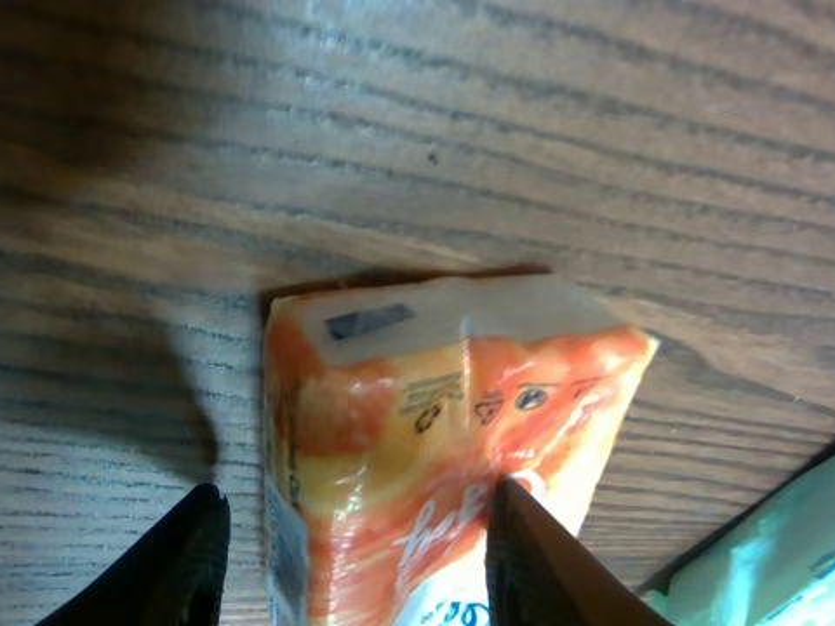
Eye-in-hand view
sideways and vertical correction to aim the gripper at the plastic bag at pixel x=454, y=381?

Jog 0.6 inches right and 1.2 inches up.

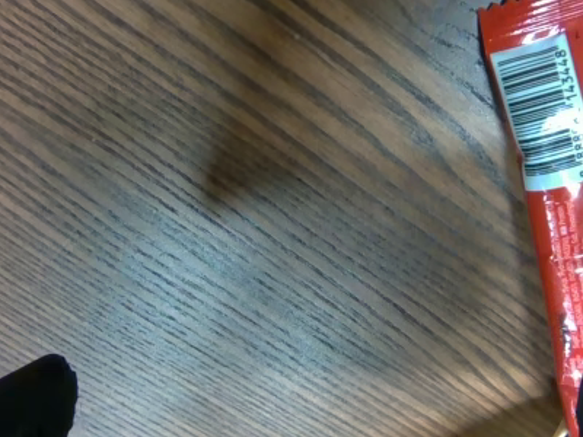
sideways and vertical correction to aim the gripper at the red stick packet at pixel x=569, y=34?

Jog 2.2 inches right and 2.5 inches up.

